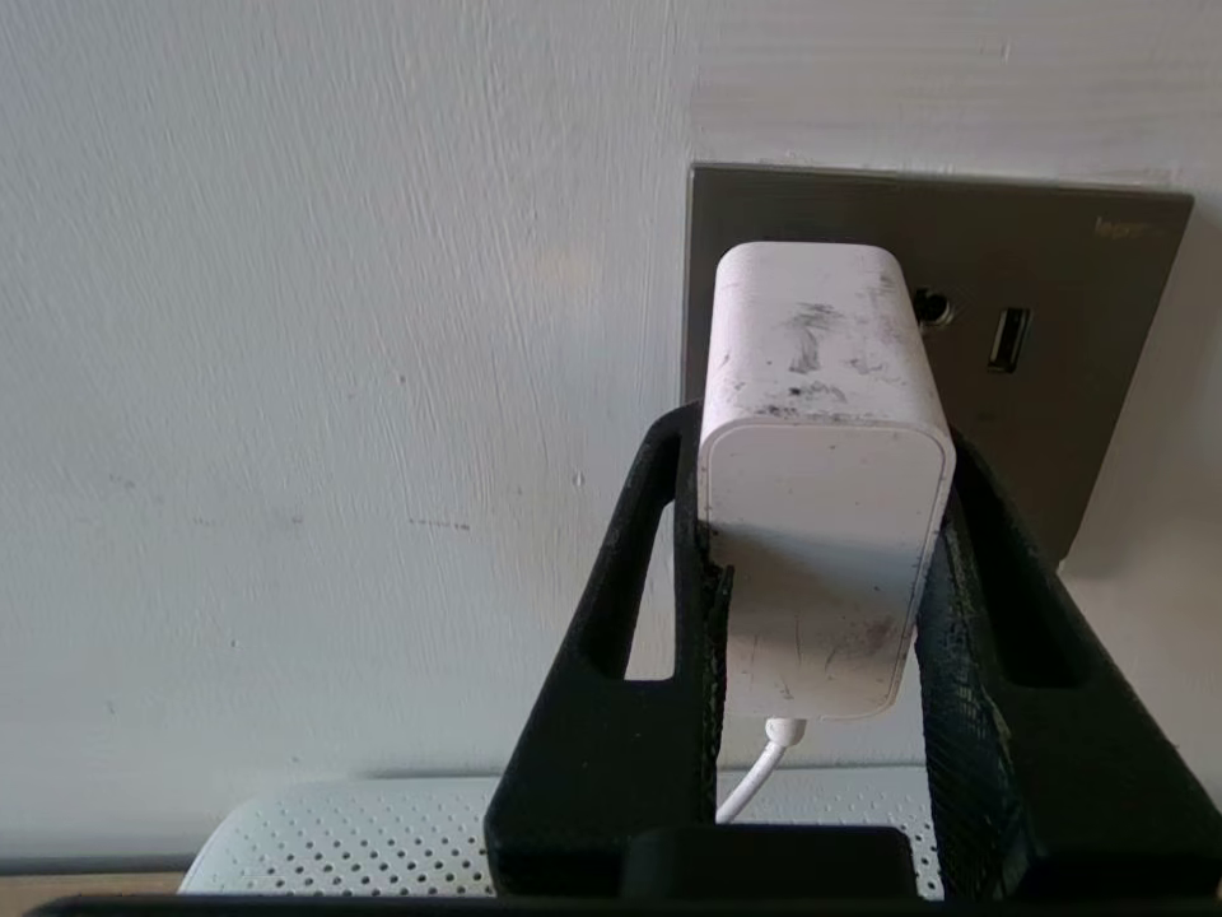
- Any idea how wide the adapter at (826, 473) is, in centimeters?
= 3.0
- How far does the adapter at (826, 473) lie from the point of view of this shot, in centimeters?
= 9.8
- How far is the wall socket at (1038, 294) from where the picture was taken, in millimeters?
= 146
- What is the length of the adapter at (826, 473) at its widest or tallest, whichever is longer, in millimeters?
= 72
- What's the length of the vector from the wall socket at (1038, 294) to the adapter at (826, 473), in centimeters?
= 7.1
